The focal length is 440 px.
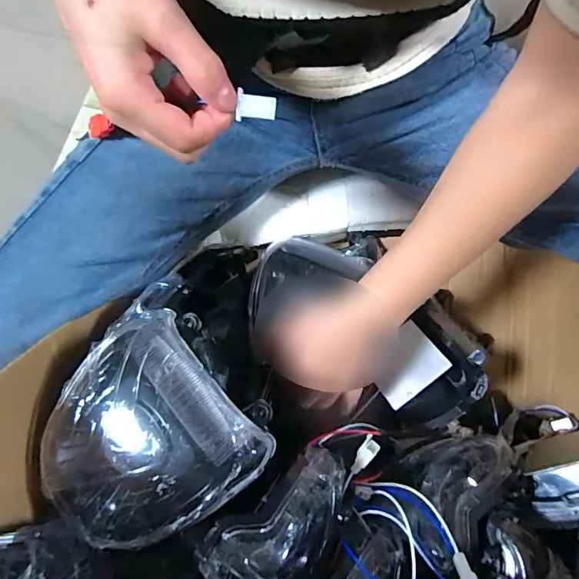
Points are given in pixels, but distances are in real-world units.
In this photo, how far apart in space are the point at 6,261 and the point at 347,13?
0.311m

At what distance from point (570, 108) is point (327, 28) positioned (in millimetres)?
159

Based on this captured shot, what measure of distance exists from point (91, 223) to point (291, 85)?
20.0 centimetres

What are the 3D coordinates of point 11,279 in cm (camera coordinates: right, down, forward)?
(-21.6, -0.9, 34.3)

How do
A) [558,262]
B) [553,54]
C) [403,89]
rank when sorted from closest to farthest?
[553,54] < [403,89] < [558,262]

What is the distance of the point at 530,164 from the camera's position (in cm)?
24.7

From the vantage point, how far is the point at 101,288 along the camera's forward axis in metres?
0.371

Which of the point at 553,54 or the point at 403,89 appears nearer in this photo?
the point at 553,54

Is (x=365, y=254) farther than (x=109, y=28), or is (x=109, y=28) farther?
(x=365, y=254)

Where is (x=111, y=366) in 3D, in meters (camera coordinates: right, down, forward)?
(-0.111, 0.047, 0.278)

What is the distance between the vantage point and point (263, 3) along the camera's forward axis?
0.910ft

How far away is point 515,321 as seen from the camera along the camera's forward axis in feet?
1.720

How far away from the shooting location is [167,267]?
413mm

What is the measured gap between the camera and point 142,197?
38.0 centimetres

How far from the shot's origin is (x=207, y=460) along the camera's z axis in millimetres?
263

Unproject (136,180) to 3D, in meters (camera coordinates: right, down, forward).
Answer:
(-0.133, -0.096, 0.378)

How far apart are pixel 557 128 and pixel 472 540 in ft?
0.874

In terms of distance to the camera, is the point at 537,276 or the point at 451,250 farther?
the point at 537,276

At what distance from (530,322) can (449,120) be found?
0.851 feet

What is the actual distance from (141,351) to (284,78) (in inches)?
9.31

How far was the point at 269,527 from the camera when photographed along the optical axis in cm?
26.6

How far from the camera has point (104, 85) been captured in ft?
0.643

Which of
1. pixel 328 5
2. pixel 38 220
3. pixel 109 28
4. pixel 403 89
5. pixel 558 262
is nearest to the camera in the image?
pixel 109 28
